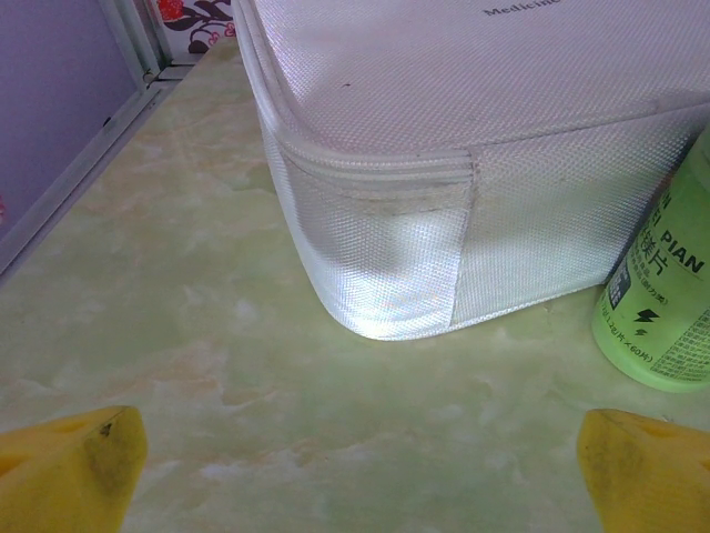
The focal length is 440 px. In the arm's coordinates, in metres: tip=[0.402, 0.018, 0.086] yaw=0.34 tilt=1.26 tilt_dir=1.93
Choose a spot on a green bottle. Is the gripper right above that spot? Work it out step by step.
Green bottle: at (651, 313)
Where the gripper would land: (370, 498)
Error right in the image ≈ 0.097 m
Error up in the image ≈ 0.047 m
Image right, in the arm's axes = (cos(yaw), sin(yaw)) = (cos(0.34), sin(0.34)) = (0.943, 0.333)
Image up, in the arm's axes = (-sin(yaw), cos(yaw)) = (-0.333, 0.943)
Move = error right * image right + error up * image up = 0.097 * (0.943, 0.333) + 0.047 * (-0.333, 0.943) = (0.076, 0.077) m
New position = tip + move = (0.402, 0.018) + (0.076, 0.077) = (0.478, 0.095) m
Distance to move = sqrt(0.076^2 + 0.077^2) = 0.108 m
Lined up (within 0.02 m)? 0.108 >= 0.02, so no
